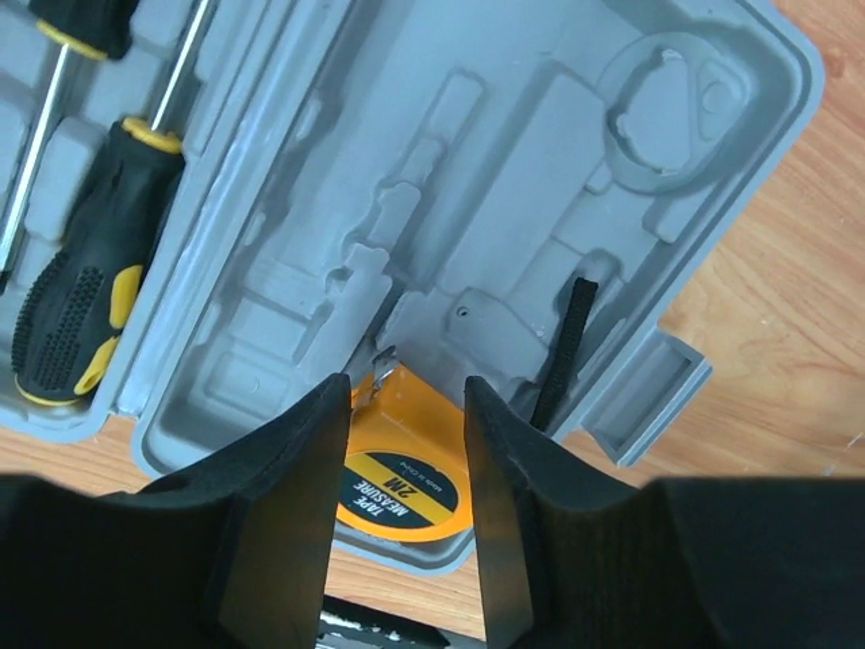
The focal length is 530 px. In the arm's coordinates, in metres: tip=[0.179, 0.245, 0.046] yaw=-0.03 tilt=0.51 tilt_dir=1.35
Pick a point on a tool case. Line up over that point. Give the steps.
Tool case: at (410, 172)
Spot straight below the gripper: (404, 375)
Gap right in the image: about 0.003 m
Gap up in the image: about 0.057 m
Image right, in the arm's axes = (cos(yaw), sin(yaw)) = (cos(-0.03), sin(-0.03)) = (1.000, -0.030)
Image up, in the arm's axes = (-sin(yaw), cos(yaw)) = (0.030, 1.000)
Move = gap right * image right + gap up * image up = 0.003 * (1.000, -0.030) + 0.057 * (0.030, 1.000) = (0.005, 0.057) m
Target = tip + move = (0.179, 0.245) + (0.005, 0.057) = (0.184, 0.302) m
Length of the move = sqrt(0.005^2 + 0.057^2) = 0.057 m
Lined up before moving (within 0.02 m)? 0.057 >= 0.02, so no
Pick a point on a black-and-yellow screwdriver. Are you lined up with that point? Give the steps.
Black-and-yellow screwdriver: at (83, 298)
Spot straight below the gripper: (404, 375)
Gap right in the image: about -0.084 m
Gap up in the image: about 0.028 m
Image right, in the arm's axes = (cos(yaw), sin(yaw)) = (cos(-0.03), sin(-0.03)) = (1.000, -0.030)
Image up, in the arm's axes = (-sin(yaw), cos(yaw)) = (0.030, 1.000)
Move = gap right * image right + gap up * image up = -0.084 * (1.000, -0.030) + 0.028 * (0.030, 1.000) = (-0.083, 0.031) m
Target = tip + move = (0.179, 0.245) + (-0.083, 0.031) = (0.096, 0.276) m
Length of the move = sqrt((-0.083)^2 + 0.031^2) = 0.089 m
Lined up (within 0.02 m)? 0.089 >= 0.02, so no
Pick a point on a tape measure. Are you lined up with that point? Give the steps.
Tape measure: at (403, 490)
Spot straight below the gripper: (404, 375)
Gap right in the image: about -0.001 m
Gap up in the image: about -0.037 m
Image right, in the arm's axes = (cos(yaw), sin(yaw)) = (cos(-0.03), sin(-0.03)) = (1.000, -0.030)
Image up, in the arm's axes = (-sin(yaw), cos(yaw)) = (0.030, 1.000)
Move = gap right * image right + gap up * image up = -0.001 * (1.000, -0.030) + (-0.037) * (0.030, 1.000) = (-0.002, -0.037) m
Target = tip + move = (0.179, 0.245) + (-0.002, -0.037) = (0.177, 0.208) m
Length of the move = sqrt((-0.002)^2 + (-0.037)^2) = 0.037 m
Lined up (within 0.02 m)? 0.037 >= 0.02, so no
